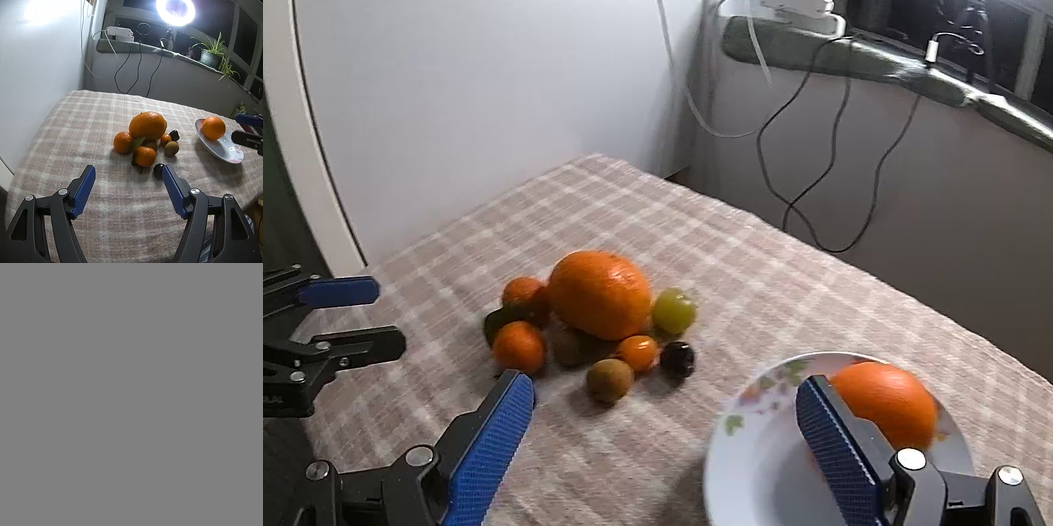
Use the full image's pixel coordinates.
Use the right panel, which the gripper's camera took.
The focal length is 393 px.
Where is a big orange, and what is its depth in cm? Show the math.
Pixel: (599, 293)
Edges: (550, 274), (651, 313)
Size in pixels = sqrt((651 - 550)^2 + (313 - 274)^2) = 108 px
Actual size: about 7.3 cm
Depth = focal length * actual size / size in pixels = 393 * 7.3 / 108 = 26.6 cm
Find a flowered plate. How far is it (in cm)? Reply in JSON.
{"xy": [722, 444], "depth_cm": 19.3}
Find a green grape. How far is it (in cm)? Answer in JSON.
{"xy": [674, 309], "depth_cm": 28.1}
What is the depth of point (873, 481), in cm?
6.4
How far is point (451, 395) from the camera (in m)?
0.234
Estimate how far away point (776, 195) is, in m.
0.663
